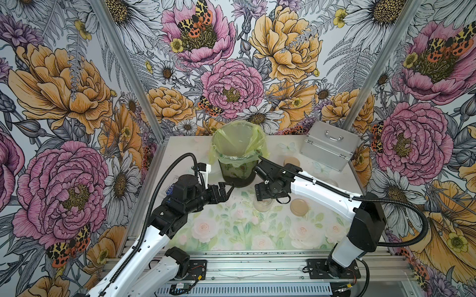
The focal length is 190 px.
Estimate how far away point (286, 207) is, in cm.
93.1
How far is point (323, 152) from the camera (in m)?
1.02
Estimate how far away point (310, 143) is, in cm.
105.1
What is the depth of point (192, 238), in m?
0.83
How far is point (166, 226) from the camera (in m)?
0.49
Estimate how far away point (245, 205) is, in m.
0.94
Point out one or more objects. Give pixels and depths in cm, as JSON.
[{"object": "silver metal case", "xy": [332, 146], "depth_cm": 98.4}, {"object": "green plastic bin liner", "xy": [239, 143], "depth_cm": 94.1}, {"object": "aluminium base rail", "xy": [274, 273], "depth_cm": 74.7}]
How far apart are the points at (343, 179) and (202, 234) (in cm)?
80.5
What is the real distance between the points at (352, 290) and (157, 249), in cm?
72.7
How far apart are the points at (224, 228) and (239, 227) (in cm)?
7.0
